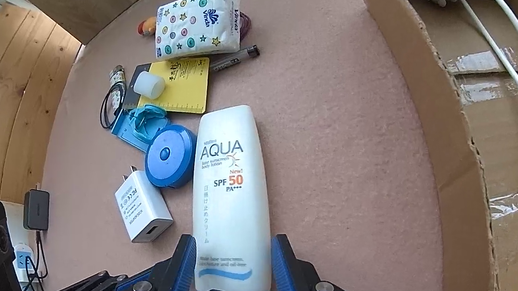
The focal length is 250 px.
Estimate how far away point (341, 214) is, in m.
0.125
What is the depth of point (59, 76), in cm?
40.8
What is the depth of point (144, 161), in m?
0.212
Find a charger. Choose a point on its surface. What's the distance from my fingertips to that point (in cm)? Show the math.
Where the fingertips would meet: pixel (234, 245), depth: about 12.9 cm
Charger: pixel (144, 216), depth: about 16.6 cm
Ahead = object depth - fingertip depth = 16.6 - 12.9 = 3.7 cm
Right of the fingertips: about -6.4 cm
Down from the fingertips: about -0.9 cm
Distance = sqrt(ahead^2 + right^2 + down^2) = sqrt(3.7^2 + (-6.4)^2 + (-0.9)^2) = 7.4 cm
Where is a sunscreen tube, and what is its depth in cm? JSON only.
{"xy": [231, 196], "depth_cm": 12.8}
